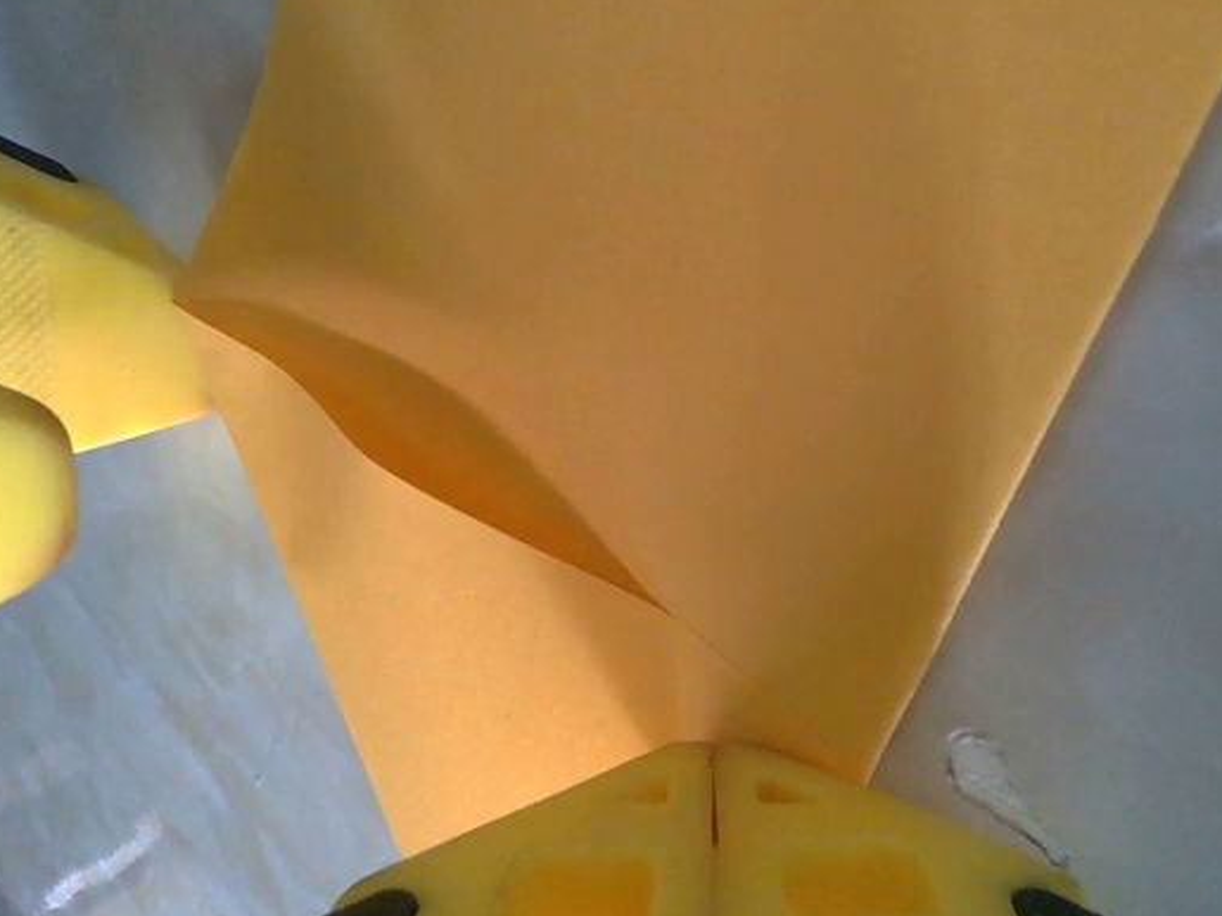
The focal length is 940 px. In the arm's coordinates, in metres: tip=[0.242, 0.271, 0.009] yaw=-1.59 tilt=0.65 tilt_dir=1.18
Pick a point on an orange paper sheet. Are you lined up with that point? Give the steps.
Orange paper sheet: at (682, 226)
Where the gripper would land, going straight down: (717, 786)
Gap right in the image ≈ -0.003 m
Gap up in the image ≈ 0.056 m
Image right, in the arm's axes = (cos(yaw), sin(yaw)) = (cos(-1.59), sin(-1.59)) = (-0.019, -1.000)
Image up, in the arm's axes = (-sin(yaw), cos(yaw)) = (1.000, -0.019)
Move = gap right · image right + gap up · image up = -0.003 · (-0.019, -1.000) + 0.056 · (1.000, -0.019) = (0.056, 0.002) m
Target = tip + move = (0.242, 0.271) + (0.056, 0.002) = (0.298, 0.273) m
Distance to move = √(0.056² + 0.002²) = 0.056 m
Lined up (within 0.02 m)? 0.056 ≥ 0.02, so no
